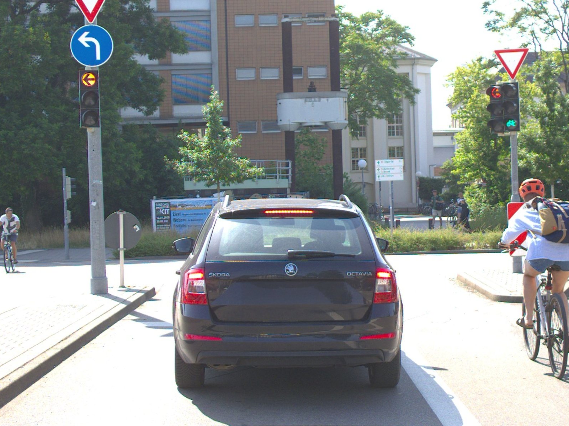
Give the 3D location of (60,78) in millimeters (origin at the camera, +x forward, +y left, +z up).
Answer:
(63991, 11717, 6982)

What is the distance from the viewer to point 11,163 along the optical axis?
181 feet

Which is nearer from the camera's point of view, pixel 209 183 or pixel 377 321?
pixel 377 321

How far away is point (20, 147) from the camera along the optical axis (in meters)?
54.5

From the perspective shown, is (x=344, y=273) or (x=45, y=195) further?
(x=45, y=195)

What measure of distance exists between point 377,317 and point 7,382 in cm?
280

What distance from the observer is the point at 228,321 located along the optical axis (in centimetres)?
841

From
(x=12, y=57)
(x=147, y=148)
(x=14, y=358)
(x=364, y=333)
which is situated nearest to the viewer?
(x=364, y=333)

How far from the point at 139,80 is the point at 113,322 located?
4971 centimetres

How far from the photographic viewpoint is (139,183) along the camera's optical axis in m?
62.9

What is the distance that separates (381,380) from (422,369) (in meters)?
1.49

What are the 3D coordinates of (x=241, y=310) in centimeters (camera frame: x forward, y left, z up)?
(859, 31, -69)

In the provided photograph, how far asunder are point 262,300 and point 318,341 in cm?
47

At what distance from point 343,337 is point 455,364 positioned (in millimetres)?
2632

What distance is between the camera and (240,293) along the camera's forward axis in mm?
8469

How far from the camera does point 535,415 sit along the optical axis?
839 cm

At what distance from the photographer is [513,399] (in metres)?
9.08

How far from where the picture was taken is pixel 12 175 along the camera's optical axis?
181 feet

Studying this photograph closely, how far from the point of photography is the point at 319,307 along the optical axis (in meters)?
8.51

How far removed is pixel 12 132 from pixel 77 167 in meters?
3.70

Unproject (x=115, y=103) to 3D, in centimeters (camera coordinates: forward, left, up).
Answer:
(5707, 791, 512)

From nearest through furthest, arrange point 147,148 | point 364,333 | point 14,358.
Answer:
1. point 364,333
2. point 14,358
3. point 147,148

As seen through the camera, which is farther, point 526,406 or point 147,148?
point 147,148
